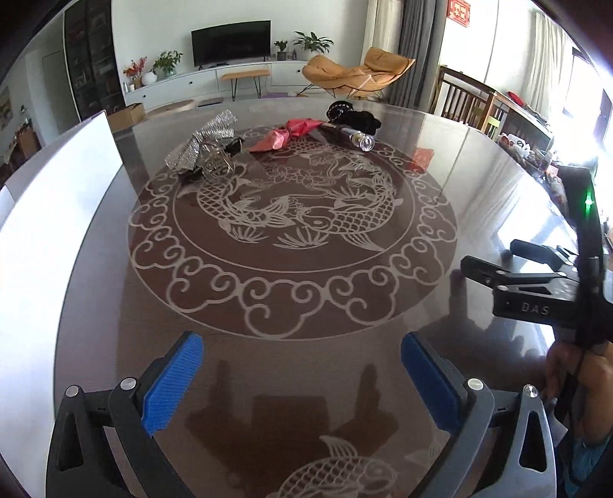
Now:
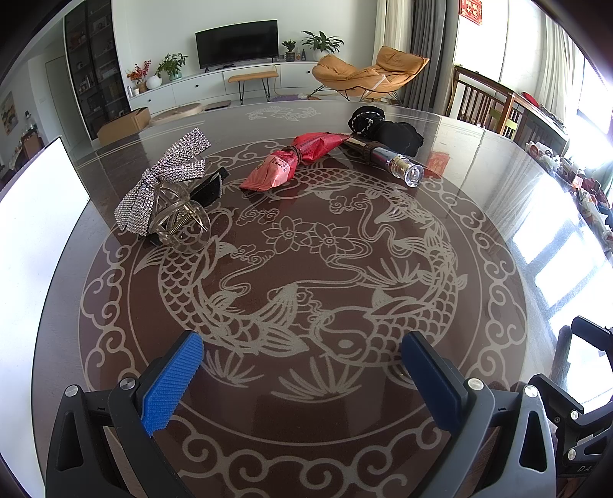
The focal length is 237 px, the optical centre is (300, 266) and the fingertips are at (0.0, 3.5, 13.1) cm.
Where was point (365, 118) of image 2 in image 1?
[337, 109]
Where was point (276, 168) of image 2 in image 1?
[275, 138]
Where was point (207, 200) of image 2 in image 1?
[232, 153]
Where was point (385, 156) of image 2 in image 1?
[348, 133]
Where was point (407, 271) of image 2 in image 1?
[358, 193]
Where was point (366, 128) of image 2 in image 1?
[337, 116]
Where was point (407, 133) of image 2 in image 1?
[366, 118]
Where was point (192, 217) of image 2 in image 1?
[224, 162]
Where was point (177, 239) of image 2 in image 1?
[213, 175]
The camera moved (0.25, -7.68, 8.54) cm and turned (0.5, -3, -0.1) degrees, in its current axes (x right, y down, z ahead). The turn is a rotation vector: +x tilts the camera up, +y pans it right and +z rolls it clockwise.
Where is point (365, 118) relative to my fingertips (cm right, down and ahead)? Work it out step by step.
Match in image 1: (337, 109)
Lens distortion: too large to triangulate
Estimated depth ≈ 21.8 cm
Right of the camera ≈ 7.2 cm
Down from the camera ≈ -16.4 cm
Offset = (right, down, depth) - fingertips = (7.2, -16.4, 21.8) - (0.0, 3.5, 13.1) = (7.2, -19.9, 8.7) cm
Is that point where the fingertips would close? no
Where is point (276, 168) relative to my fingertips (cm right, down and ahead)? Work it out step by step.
Match in image 1: (275, 138)
Lens distortion: too large to triangulate
Estimated depth ≈ 16.9 cm
Right of the camera ≈ -1.8 cm
Down from the camera ≈ -7.5 cm
Offset = (right, down, depth) - fingertips = (-1.8, -7.5, 16.9) - (0.0, 3.5, 13.1) = (-1.8, -11.0, 3.8) cm
Is that point where the fingertips would close? no
